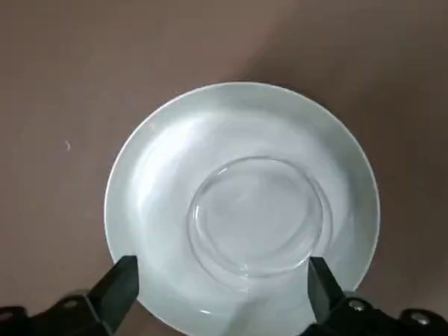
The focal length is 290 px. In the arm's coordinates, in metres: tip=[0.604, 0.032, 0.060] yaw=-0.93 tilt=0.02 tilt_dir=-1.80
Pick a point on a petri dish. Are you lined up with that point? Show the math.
Petri dish: at (258, 216)
Spot straight below the gripper: (228, 226)
Gap right in the image ≈ 0.021 m
Gap up in the image ≈ 0.008 m
Image right, in the arm's axes = (cos(yaw), sin(yaw)) = (cos(-0.93), sin(-0.93)) = (0.598, -0.802)
Image up, in the arm's axes = (-sin(yaw), cos(yaw)) = (0.802, 0.598)
Move = gap right × image right + gap up × image up = 0.021 × (0.598, -0.802) + 0.008 × (0.802, 0.598) = (0.019, -0.012) m
New position = tip + move = (0.604, 0.032) + (0.019, -0.012) = (0.623, 0.020) m
Distance to move = √(0.019² + (-0.012)²) = 0.022 m
Lined up (within 0.02 m)? 0.022 ≥ 0.02, so no
